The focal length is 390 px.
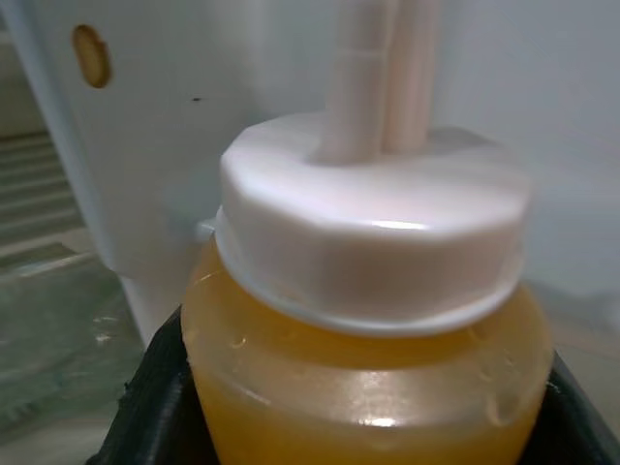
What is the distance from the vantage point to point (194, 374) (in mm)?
60

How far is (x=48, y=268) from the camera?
1.117 ft

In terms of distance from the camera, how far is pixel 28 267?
33.2cm

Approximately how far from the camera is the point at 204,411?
0.196ft

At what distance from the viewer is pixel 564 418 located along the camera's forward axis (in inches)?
2.35

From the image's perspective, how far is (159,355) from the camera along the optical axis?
0.06 metres

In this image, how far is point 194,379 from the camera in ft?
0.20
